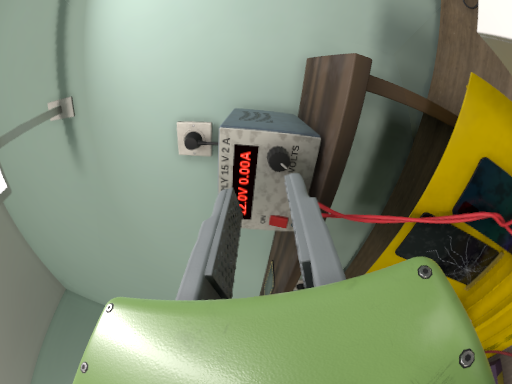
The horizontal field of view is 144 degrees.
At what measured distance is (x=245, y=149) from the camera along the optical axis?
0.20 m

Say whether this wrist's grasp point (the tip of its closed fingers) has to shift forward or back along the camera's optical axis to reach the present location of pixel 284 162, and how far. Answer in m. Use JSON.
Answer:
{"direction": "forward", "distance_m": 0.040}

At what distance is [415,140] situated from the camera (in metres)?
0.33

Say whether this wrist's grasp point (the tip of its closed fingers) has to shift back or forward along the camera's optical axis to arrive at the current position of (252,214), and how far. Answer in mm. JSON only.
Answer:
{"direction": "forward", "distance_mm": 89}

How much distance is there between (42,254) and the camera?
71.6 cm

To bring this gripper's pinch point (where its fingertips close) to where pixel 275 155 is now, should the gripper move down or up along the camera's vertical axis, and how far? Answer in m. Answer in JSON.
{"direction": "up", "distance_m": 0.029}

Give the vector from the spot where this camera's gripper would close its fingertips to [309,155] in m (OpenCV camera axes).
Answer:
(0.049, -0.033, 0.053)

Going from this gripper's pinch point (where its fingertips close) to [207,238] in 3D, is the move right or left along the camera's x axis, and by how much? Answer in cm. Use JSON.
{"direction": "left", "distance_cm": 2.7}

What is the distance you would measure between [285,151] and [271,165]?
1.9 centimetres

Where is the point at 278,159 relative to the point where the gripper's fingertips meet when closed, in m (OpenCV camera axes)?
(0.016, -0.026, 0.038)

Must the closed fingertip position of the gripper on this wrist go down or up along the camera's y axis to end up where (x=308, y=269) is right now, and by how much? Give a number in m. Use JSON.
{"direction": "down", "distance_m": 0.032}

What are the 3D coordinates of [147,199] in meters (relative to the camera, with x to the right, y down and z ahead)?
(-0.269, 0.019, 0.455)

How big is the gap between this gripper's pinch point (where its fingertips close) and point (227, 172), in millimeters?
73

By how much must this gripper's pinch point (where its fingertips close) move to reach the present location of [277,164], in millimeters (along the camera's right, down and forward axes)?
(15, -21, 40)

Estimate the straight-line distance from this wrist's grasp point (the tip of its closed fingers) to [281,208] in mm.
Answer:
91

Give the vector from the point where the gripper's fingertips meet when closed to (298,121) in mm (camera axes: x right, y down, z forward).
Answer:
(51, -88, 106)

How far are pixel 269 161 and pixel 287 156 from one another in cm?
1.7

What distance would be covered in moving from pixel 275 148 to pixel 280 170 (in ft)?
0.07

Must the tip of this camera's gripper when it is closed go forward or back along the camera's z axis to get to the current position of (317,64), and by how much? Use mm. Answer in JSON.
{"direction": "forward", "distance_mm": 67}

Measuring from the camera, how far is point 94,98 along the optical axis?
30.4 centimetres
